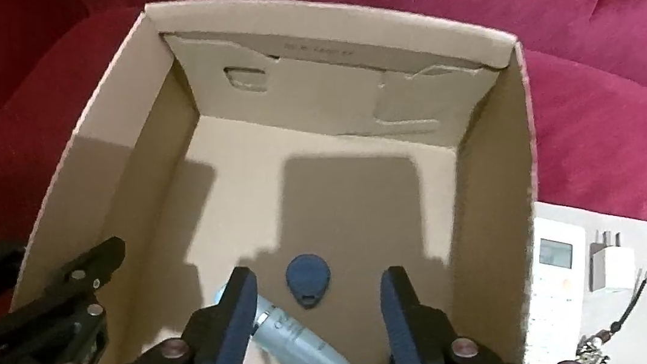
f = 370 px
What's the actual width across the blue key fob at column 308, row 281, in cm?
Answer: Probably around 2.9 cm.
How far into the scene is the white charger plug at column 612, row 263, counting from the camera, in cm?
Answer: 19.5 cm or so.
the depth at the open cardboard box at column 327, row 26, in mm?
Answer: I'd estimate 185 mm.
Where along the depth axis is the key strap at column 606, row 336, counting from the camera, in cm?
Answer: Estimated at 19.4 cm.
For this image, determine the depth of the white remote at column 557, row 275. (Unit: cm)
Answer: 20.4 cm.
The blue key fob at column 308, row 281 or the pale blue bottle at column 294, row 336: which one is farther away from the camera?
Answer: That's the blue key fob.
